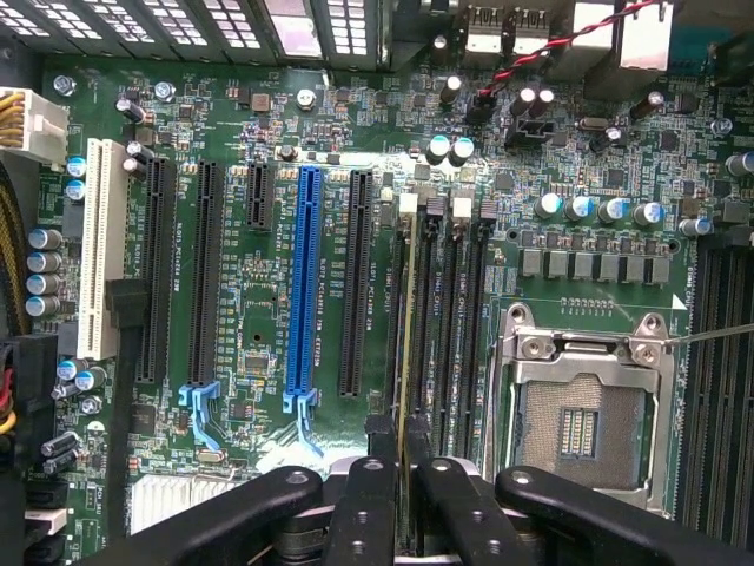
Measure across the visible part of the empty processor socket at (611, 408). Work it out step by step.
True size ~ 6.9 cm
Endpoints: (508, 400), (669, 413)
Apparent size = sqrt((669 - 508)**2 + (413 - 400)**2) = 162 px
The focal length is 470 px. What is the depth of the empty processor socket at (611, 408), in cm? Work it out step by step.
Depth = focal length * true size / apparent size = 470 * 6.9 / 162 = 20.0 cm
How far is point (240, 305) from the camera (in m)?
0.19
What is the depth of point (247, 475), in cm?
19.5
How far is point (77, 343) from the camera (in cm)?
19.0
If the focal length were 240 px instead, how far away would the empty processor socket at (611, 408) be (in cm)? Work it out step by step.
Depth = focal length * true size / apparent size = 240 * 6.9 / 162 = 10.2 cm
